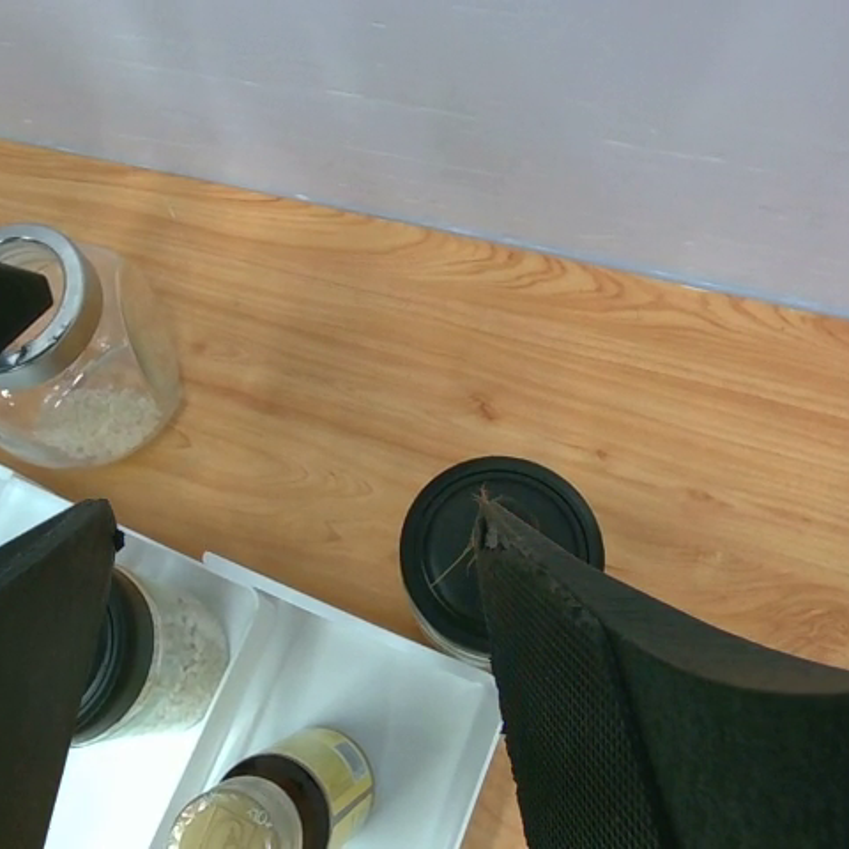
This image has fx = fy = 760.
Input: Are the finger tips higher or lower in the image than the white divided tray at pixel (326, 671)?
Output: higher
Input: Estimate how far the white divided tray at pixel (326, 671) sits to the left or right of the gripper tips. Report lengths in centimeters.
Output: right 1.0
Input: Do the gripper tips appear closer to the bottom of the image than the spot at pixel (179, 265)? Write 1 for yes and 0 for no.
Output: 1
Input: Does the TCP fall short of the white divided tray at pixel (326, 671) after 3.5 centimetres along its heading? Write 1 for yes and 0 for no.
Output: 1
